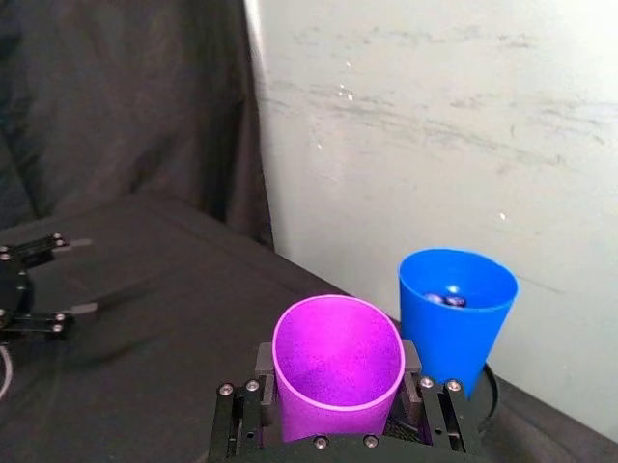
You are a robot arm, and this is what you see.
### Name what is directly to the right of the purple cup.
a blue cup

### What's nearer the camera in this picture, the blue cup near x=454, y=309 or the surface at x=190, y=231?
The blue cup near x=454, y=309

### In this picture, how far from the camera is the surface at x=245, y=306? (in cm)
46.3 cm

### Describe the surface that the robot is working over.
a table covered in black cloth

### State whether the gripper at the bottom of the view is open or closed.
The gripper is partly open, with its fingers on either side of a cup.

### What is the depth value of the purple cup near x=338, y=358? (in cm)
17.5 cm

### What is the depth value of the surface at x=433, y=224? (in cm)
67.2 cm

